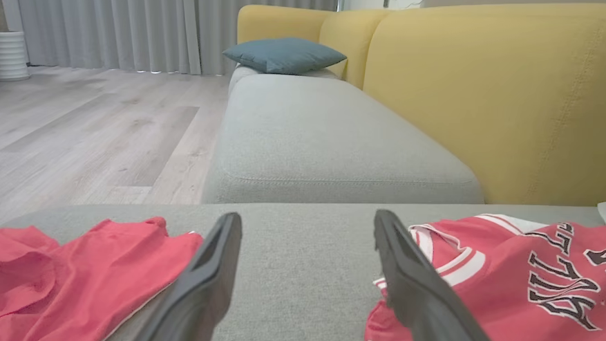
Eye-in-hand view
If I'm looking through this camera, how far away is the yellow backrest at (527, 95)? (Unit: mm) 639mm
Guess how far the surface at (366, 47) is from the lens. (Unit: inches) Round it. 64in
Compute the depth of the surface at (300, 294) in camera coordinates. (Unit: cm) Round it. 28cm
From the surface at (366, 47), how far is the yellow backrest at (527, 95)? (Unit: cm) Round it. 107cm
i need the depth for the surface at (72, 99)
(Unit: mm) 2285mm
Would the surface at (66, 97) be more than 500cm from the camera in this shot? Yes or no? No
